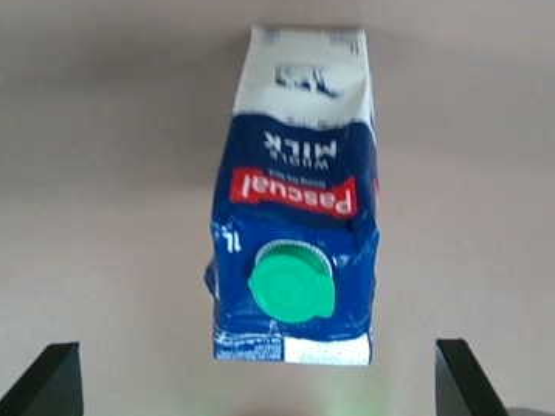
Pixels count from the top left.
- How wide does the milk at pixel (295, 221) measure?
- Probably around 2.8 inches.
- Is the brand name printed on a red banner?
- Yes, the brand name is in white letters on a red banner.
- So how far away from us is the milk at pixel (295, 221) in this picture?
- That's 9.8 inches.
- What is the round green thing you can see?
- It's the plastic screw cap of a carton.
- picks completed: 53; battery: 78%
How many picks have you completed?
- 53 picks.
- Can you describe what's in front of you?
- A blue and white carton of Pascual whole milk with a green cap is in the middle of my view, with its printing upside down. It's against a plain, pale surface, and the dark tips of my gripper show at the bottom left and right corners.
